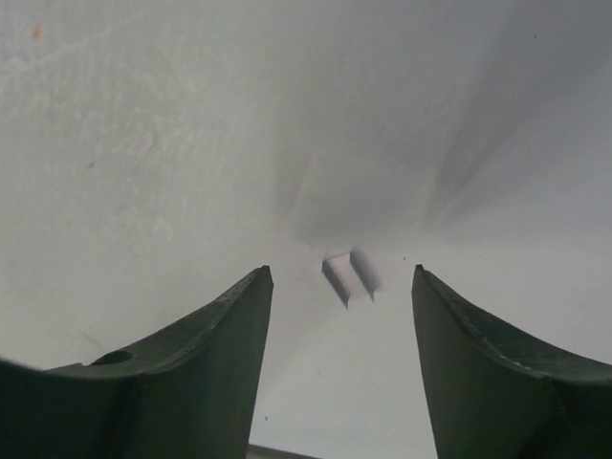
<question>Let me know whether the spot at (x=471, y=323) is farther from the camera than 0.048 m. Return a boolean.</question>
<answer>true</answer>
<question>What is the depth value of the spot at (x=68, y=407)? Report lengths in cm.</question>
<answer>4.7 cm</answer>
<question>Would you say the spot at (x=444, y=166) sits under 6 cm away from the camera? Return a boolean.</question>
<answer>false</answer>
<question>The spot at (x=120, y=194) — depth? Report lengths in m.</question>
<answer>0.160 m</answer>
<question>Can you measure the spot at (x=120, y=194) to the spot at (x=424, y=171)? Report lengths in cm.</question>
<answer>11.2 cm</answer>
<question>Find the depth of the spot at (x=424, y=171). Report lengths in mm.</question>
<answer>141 mm</answer>
